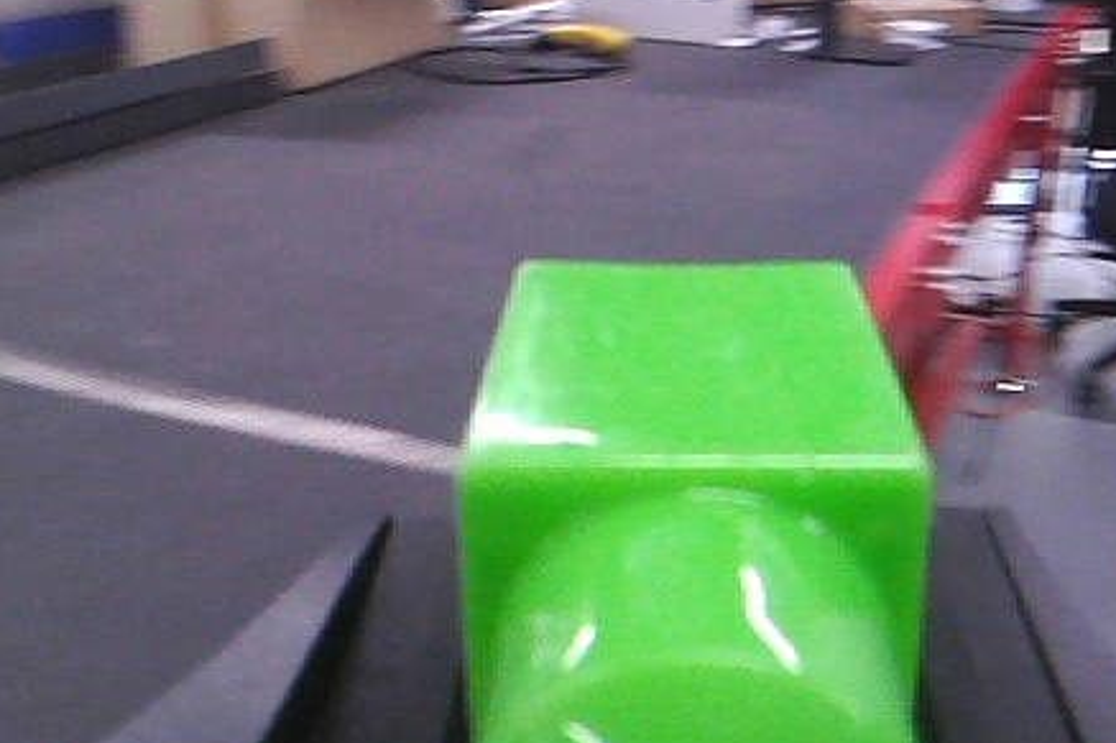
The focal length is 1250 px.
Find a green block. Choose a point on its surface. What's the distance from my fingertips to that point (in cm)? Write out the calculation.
Where the fingertips would meet: pixel (662, 548), depth ~ 12.0 cm
Green block: pixel (695, 417), depth ~ 9.6 cm
Ahead = object depth - fingertip depth = 9.6 - 12.0 = -2.4 cm
Right of the fingertips ~ 0.3 cm
Down from the fingertips ~ -1.6 cm
Total distance = sqrt(ahead**2 + right**2 + down**2) = sqrt((-2.4)**2 + 0.3**2 + (-1.6)**2) = 2.9 cm
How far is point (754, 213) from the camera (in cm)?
112.1
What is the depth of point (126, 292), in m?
0.976
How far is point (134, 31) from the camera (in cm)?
158.2
